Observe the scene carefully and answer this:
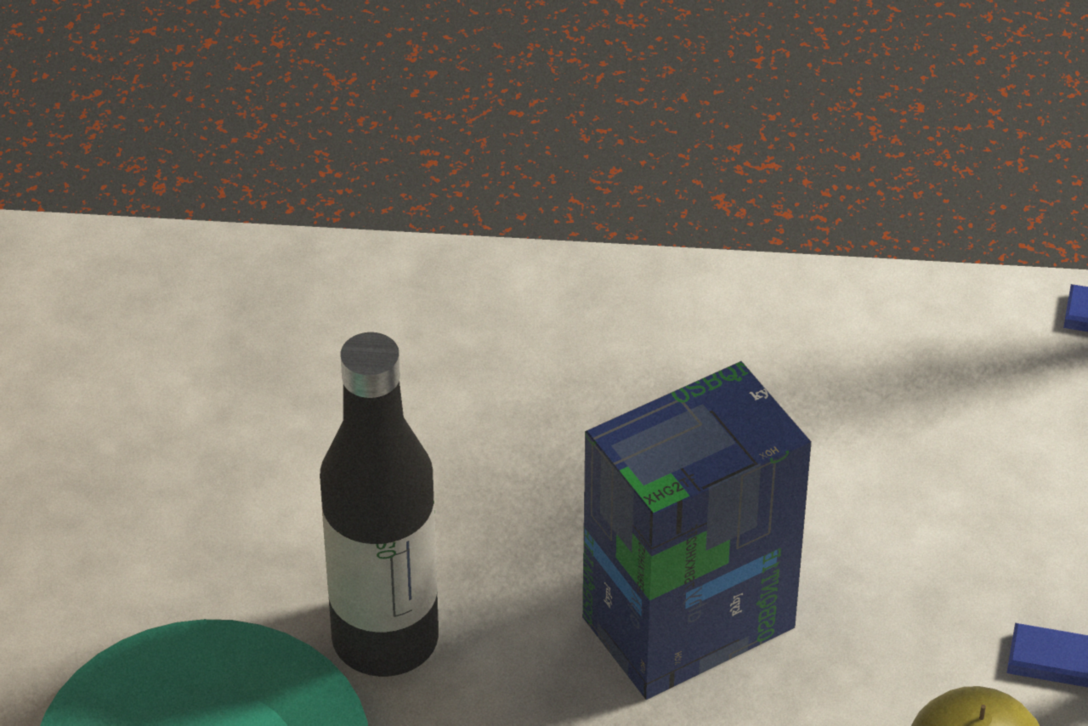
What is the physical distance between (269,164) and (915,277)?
1.066 metres

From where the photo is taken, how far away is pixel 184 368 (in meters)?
2.045

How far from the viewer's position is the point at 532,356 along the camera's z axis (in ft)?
6.731

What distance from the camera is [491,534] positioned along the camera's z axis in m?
1.958

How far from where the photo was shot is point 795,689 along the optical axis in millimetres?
1883

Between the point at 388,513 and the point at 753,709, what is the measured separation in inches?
9.50

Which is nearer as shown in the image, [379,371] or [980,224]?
[379,371]

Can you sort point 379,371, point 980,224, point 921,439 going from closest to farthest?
point 379,371, point 921,439, point 980,224

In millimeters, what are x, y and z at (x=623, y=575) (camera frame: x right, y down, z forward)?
(43, 114, 1832)

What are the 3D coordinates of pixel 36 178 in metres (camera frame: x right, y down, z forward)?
(-0.450, -0.164, 3.032)

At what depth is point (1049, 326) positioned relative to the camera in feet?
6.786

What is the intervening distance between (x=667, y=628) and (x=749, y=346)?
0.892 feet

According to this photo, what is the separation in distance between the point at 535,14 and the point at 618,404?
1.207 meters

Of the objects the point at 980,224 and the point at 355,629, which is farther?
the point at 980,224

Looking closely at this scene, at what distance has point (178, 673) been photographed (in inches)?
74.00

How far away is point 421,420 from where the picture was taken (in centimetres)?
201.7

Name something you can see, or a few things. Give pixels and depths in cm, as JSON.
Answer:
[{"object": "bottle", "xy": [378, 520], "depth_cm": 179.0}]

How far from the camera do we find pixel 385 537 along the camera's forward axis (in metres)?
1.801
